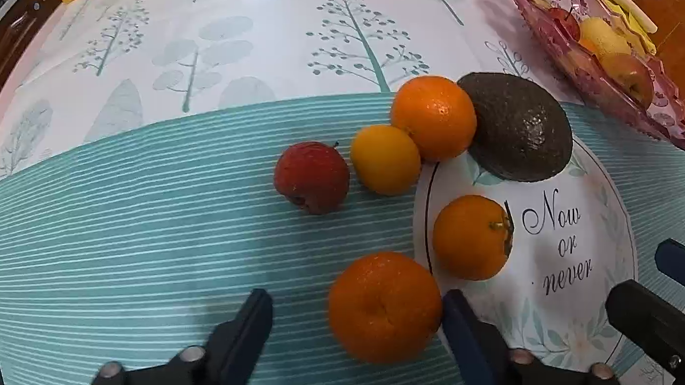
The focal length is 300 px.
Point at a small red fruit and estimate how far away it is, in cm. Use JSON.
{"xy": [311, 175], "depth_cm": 12.2}
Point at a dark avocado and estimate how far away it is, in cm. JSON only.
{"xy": [523, 133], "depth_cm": 12.8}
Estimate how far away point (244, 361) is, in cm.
8.0
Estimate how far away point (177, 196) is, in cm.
14.3
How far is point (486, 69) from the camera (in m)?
0.20
